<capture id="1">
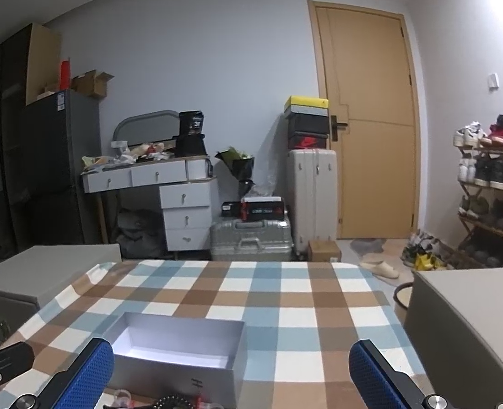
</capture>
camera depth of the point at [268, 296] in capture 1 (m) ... 0.5
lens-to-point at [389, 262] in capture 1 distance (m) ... 1.8
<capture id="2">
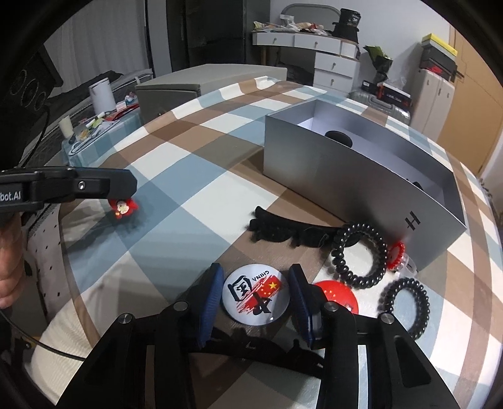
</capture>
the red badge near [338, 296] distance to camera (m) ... 0.1
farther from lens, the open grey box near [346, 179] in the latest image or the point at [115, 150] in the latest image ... point at [115, 150] in the latest image
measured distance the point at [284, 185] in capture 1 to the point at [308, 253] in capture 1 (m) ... 0.7
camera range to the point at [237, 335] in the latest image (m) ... 0.1
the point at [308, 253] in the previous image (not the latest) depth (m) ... 1.7
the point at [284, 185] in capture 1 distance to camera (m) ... 2.3
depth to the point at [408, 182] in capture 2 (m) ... 0.1
